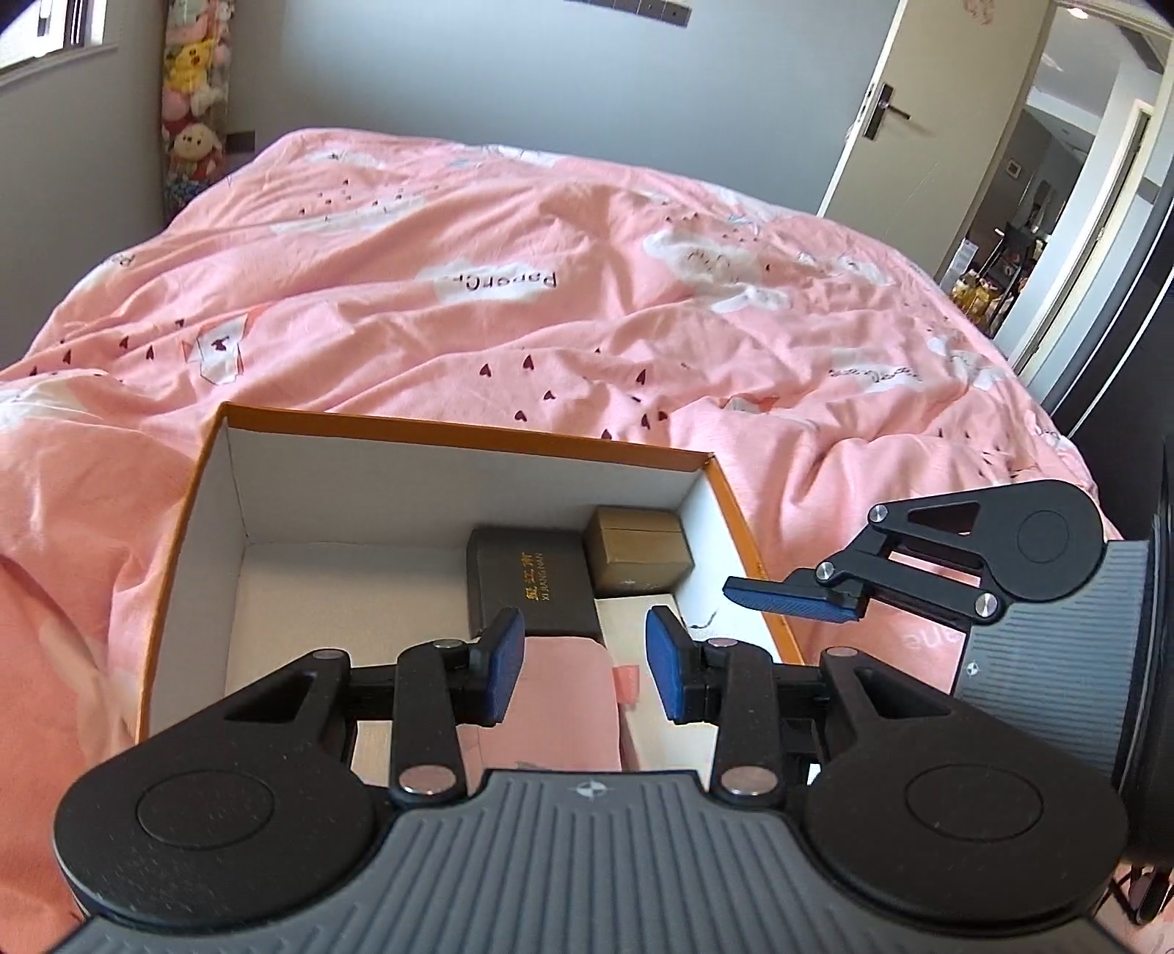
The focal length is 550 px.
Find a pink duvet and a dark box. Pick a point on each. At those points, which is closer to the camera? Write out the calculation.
Pink duvet: at (360, 273), depth ~ 54.5 cm
Dark box: at (536, 571), depth ~ 34.0 cm
Compare the depths: 34.0 < 54.5
Closer: dark box
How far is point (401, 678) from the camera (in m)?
0.087
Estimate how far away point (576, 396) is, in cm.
46.5
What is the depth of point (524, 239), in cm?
64.6
